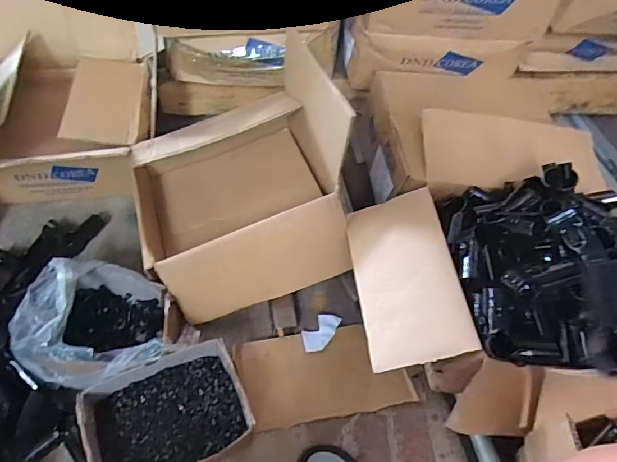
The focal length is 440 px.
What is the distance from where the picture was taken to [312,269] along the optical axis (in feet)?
2.44

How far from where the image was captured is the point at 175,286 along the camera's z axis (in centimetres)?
69.2

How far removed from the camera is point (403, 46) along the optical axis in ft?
2.78

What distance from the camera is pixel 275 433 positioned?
66.0 cm

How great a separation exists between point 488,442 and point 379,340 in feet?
0.75

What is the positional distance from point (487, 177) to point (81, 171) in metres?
0.72

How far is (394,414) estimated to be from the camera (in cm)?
71.8

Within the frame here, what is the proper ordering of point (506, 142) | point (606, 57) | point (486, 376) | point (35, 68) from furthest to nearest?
point (606, 57) > point (35, 68) > point (506, 142) > point (486, 376)

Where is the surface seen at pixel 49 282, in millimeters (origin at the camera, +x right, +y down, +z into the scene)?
(-384, 77, 628)

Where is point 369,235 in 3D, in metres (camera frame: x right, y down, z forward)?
(0.093, 0.007, 0.698)

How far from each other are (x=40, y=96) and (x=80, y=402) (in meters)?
0.66

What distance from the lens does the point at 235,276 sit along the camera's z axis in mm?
731

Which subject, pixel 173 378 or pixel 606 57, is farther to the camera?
pixel 606 57

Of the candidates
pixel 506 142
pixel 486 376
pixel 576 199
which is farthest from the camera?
pixel 506 142

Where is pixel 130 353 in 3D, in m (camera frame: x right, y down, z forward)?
(-0.248, 0.171, 0.599)

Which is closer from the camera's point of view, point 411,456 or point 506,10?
point 411,456

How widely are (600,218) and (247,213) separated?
56.0cm

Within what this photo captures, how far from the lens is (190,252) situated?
69.1 centimetres

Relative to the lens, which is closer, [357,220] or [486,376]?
[486,376]

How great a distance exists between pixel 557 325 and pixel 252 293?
0.43 meters

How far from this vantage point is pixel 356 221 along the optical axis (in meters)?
0.72

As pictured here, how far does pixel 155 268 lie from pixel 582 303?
1.881 ft

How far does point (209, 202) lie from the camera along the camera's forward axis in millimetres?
870
